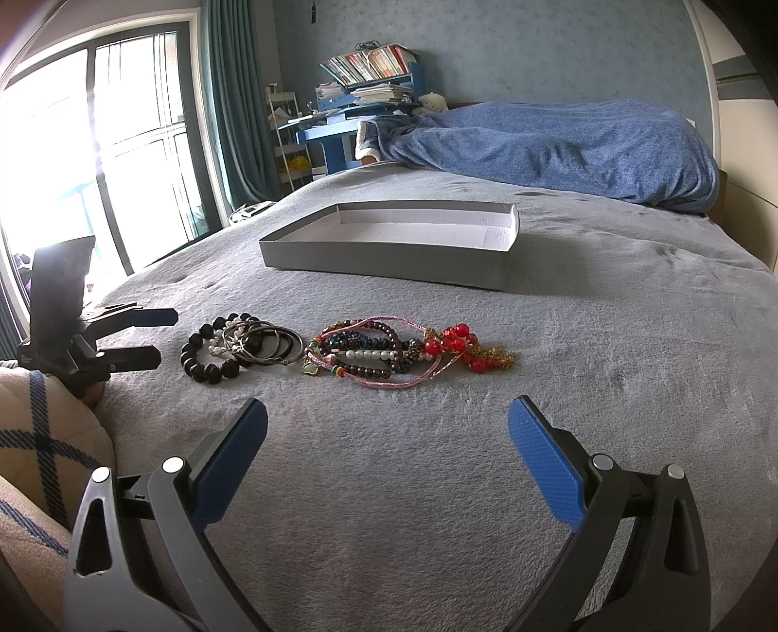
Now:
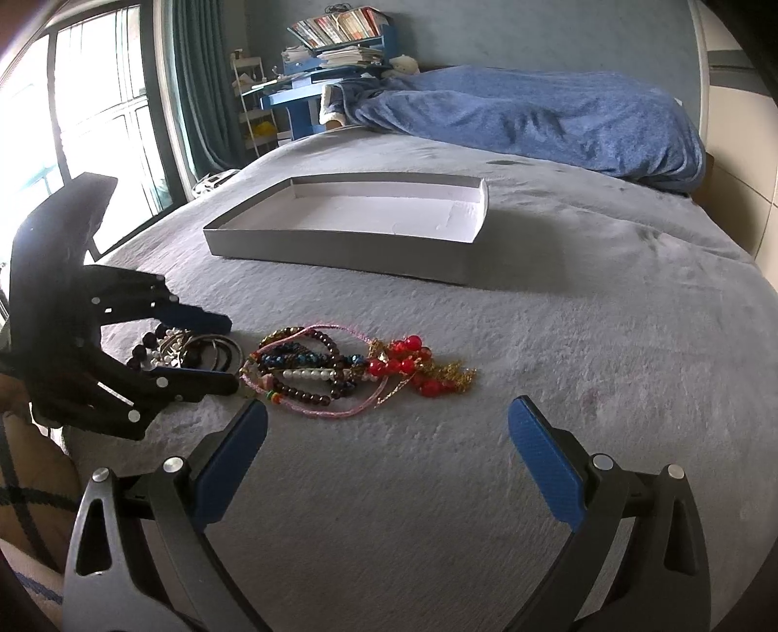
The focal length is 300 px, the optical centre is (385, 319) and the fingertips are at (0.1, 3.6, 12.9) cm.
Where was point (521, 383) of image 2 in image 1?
[556, 362]
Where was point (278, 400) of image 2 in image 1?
[343, 374]
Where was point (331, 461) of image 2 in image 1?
[392, 421]
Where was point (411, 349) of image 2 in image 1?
[459, 335]
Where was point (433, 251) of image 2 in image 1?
[473, 260]
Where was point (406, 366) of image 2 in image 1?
[458, 344]
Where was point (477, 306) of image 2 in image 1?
[513, 306]
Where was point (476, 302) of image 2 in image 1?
[512, 304]
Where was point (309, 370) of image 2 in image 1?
[370, 351]
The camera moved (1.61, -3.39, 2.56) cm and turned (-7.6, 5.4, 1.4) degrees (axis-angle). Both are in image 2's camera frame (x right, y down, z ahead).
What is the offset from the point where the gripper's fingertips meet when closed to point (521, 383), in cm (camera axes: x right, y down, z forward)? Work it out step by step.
Same point in image 1: (556, 362)
Lens distortion: significant, but it mostly cancels in the depth
With the camera's turn undone = (556, 362) rotated by (7.6, -5.4, -1.4) degrees = (519, 317)
Shift in y = 317 − 383 = -66 px
Pixels from centre = 317 − 319 = -2 px
Depth = (focal length × move down − pixels from centre × move ahead) ÷ shift = (300 × (-3.39) − (-2) × 2.56) ÷ (-66) = (-1017 − (-5.12)) ÷ (-66) = -1011.88 ÷ (-66) = 15.3 cm
Right of the camera ≈ 7.7 cm
Down from the camera ≈ 3.6 cm
Offset = (right, down, depth) − fingertips = (7.7, 3.6, 15.3) − (0.1, 3.6, 12.9) = (7.6, 0.0, 2.4) cm
Would the fingertips close on that exact spot? no
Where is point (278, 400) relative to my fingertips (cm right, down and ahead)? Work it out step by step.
Same point in image 1: (343, 374)
Lens distortion: too large to triangulate
Estimated depth ≈ 15.1 cm
Right of the camera ≈ -5.8 cm
Down from the camera ≈ 4.4 cm
Offset = (right, down, depth) − fingertips = (-5.8, 4.4, 15.1) − (0.1, 3.6, 12.9) = (-5.9, 0.8, 2.2) cm
Would the fingertips close on that exact spot? no
